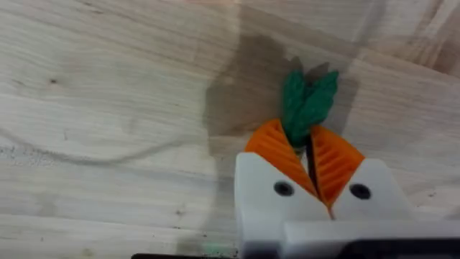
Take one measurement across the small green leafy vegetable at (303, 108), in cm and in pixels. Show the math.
Real size ≈ 3.2 cm
Edges: (283, 108), (329, 109)
Size in pixels = √((329 − 283)² + (109 − 108)²) = 46 px
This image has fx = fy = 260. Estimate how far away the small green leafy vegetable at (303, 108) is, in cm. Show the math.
Distance from the camera = focal length × real size / size in pixels = 260 × 3.2 / 46 = 18.1 cm
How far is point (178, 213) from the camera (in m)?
0.25
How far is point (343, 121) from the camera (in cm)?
20.4
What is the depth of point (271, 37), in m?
0.16
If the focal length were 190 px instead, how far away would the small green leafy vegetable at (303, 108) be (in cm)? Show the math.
Distance from the camera = focal length × real size / size in pixels = 190 × 3.2 / 46 = 13.2 cm
